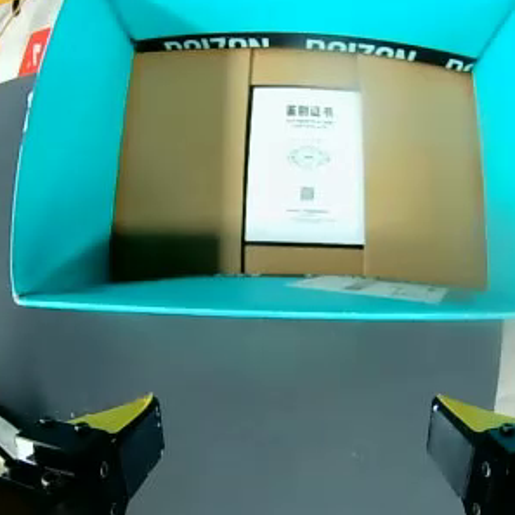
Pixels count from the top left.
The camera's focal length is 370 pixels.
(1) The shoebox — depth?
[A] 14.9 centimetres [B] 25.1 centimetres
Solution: [B] 25.1 centimetres
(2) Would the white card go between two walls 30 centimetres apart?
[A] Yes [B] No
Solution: [A] Yes
